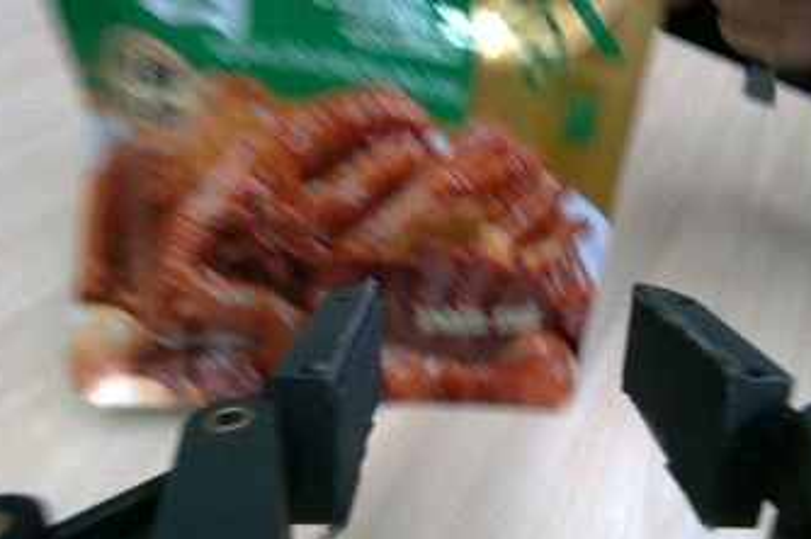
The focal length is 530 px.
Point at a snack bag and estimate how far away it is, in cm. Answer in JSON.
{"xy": [346, 142], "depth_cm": 14.7}
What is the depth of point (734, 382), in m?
0.069
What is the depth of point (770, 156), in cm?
32.2
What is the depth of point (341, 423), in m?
0.072
